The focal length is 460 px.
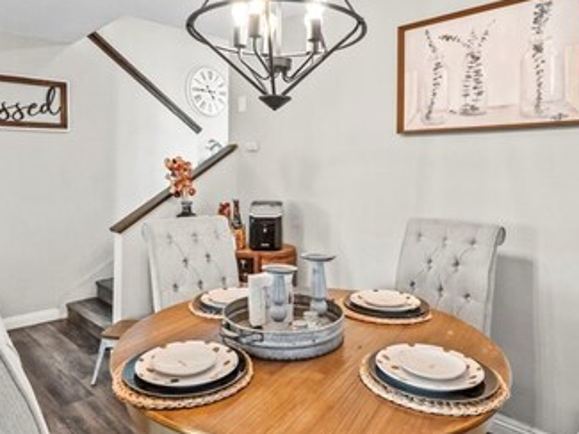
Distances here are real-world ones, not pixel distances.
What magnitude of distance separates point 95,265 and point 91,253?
0.12m

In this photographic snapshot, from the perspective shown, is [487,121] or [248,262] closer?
[487,121]

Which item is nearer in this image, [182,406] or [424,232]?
[182,406]

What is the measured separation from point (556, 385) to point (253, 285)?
5.24ft

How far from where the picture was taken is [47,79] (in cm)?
368

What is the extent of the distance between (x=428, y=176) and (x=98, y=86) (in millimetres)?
3041

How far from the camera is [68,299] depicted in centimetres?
401

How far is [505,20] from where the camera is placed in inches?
84.5

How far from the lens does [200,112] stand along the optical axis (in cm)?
524

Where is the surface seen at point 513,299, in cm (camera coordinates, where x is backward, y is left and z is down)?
(-229, -106, 38)

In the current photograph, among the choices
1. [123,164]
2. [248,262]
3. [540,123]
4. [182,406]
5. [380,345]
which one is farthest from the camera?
[123,164]

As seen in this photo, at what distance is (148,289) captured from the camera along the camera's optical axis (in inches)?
131

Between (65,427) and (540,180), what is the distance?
8.45ft

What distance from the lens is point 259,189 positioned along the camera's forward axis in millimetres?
3526

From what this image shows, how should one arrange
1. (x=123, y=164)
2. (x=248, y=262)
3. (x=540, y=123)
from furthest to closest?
(x=123, y=164), (x=248, y=262), (x=540, y=123)

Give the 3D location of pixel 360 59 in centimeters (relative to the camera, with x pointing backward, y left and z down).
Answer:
(-277, -43, -97)

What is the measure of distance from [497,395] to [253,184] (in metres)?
2.60

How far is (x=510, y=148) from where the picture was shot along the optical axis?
2.22m

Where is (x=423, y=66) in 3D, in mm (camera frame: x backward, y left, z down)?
(-2470, -723, -826)

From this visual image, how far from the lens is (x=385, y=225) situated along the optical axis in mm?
2749

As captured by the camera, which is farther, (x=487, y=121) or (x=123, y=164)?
(x=123, y=164)

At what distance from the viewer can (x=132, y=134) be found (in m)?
4.42

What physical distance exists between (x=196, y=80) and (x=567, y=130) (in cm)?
407
